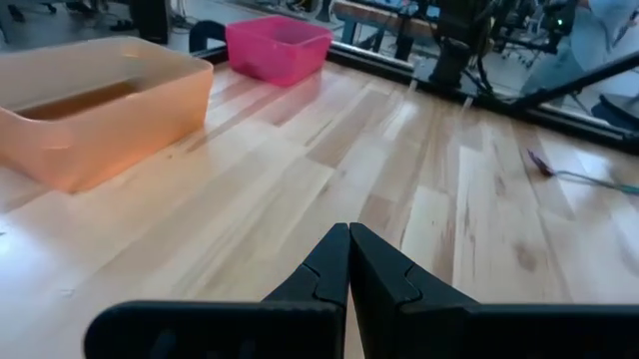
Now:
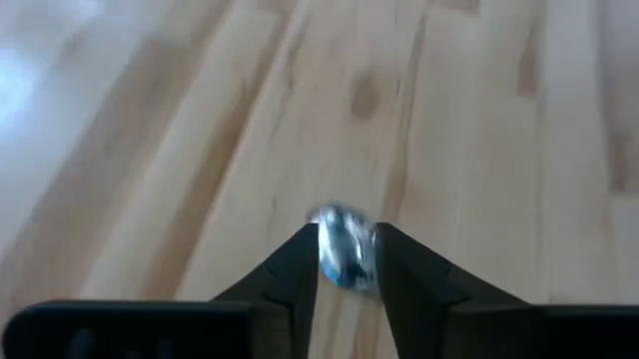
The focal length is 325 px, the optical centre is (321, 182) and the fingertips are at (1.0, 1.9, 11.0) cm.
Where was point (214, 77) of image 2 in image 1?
[420, 227]
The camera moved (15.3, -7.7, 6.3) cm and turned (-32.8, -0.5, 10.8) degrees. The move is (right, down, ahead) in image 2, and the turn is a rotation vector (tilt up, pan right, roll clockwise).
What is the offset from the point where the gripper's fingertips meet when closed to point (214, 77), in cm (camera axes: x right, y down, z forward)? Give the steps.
Same point in image 1: (420, 227)
Lens distortion: small
With the camera's turn undone = (420, 227) rotated by (32.8, 0.5, -10.8) degrees = (422, 9)
Disparity in x = 422 − 214 = 208 px
Pixels from centre = 422 − 321 = 101 px
Depth = (focal length × move right − pixels from centre × move ahead) / disparity = (325 × 15.3 − 101 × 6.3) / 208 = (4972.5 − 636.3) / 208 = 4336.2 / 208 = 20.8 cm
Right of the camera = (x − centre x) × depth / focal length = (214 − 321) × 20.8 / 325 = -6.8 cm
Down from the camera = (y − centre y) × depth / focal length = (77 − 182) × 20.8 / 325 = -6.7 cm
From the fingertips = (right, down, depth) − fingertips = (-6.8, -6.7, 20.8) − (1.0, 1.9, 11.0) = (-7.8, -8.6, 9.8) cm
Between the fingers? no
